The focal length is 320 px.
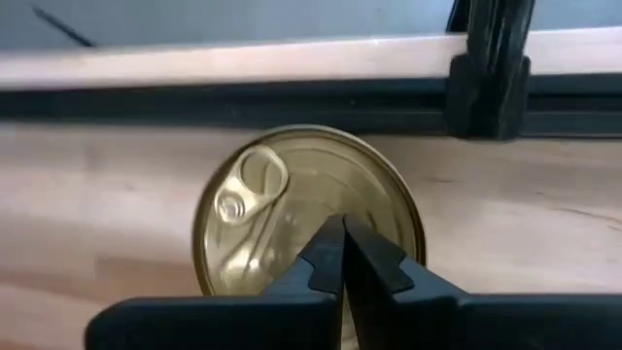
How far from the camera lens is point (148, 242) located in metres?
0.158

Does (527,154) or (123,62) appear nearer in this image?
(527,154)

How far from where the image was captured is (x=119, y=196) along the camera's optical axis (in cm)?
16.3

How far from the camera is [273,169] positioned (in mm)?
126

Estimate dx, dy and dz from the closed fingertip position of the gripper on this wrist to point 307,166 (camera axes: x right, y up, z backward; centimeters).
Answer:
(-1.5, 2.2, -1.5)

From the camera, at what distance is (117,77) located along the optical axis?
0.511ft

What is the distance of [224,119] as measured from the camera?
0.143 metres

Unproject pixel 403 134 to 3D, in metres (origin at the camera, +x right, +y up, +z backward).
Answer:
(0.034, 0.016, -0.126)

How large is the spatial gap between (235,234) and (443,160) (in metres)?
0.088

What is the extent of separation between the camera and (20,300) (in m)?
0.178

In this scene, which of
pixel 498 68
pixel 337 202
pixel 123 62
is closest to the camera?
pixel 498 68

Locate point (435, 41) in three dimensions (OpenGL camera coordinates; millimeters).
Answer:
(45, 51, -120)

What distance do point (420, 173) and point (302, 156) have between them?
0.047m

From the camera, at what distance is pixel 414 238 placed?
0.117 meters

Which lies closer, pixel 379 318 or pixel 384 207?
pixel 379 318

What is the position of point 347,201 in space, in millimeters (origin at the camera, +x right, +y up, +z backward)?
(11, -10, -121)

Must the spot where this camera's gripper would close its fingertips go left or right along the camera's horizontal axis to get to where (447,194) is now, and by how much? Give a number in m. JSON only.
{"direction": "right", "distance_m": 0.041}

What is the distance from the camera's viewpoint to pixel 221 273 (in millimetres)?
123

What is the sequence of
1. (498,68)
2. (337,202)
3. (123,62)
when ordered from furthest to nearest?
1. (123,62)
2. (337,202)
3. (498,68)

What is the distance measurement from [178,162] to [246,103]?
47 millimetres

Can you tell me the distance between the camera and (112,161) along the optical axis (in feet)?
0.536

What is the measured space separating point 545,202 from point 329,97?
0.091 metres

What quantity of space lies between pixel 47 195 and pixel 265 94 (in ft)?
0.470

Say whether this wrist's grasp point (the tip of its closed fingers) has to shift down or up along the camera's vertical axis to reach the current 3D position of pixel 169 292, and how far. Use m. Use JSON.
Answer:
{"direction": "down", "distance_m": 0.039}

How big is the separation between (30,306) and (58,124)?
104 mm

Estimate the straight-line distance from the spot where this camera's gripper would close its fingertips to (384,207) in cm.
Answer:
1.9
